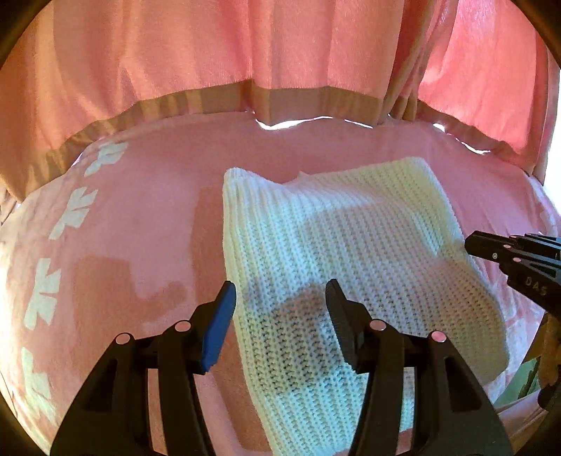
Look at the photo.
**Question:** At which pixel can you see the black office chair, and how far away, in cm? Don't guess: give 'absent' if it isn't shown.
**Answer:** absent

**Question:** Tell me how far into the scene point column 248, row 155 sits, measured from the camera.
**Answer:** It's about 32.0 centimetres away.

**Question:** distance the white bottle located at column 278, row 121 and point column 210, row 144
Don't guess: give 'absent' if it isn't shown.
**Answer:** absent

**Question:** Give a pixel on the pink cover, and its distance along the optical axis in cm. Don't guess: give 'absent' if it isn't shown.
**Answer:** column 147, row 228, 22.4 centimetres

